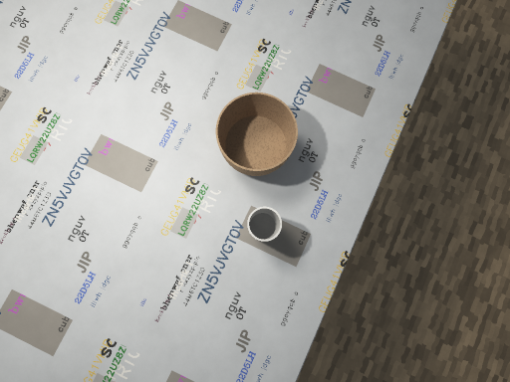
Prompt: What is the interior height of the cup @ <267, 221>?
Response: 6.7 centimetres.

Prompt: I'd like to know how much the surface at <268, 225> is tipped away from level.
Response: 1°.

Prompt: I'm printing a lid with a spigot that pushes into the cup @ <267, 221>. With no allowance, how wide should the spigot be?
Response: 4.6 centimetres.

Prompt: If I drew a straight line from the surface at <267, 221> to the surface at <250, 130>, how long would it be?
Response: 16.1 centimetres.

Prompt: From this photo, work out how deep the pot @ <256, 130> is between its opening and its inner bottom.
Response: 7.3 centimetres.

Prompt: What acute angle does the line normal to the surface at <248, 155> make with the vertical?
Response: 0°.

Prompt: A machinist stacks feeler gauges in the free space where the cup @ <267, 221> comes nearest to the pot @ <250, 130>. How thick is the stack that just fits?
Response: 5.4 centimetres.

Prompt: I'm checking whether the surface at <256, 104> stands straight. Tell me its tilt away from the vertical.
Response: 5°.

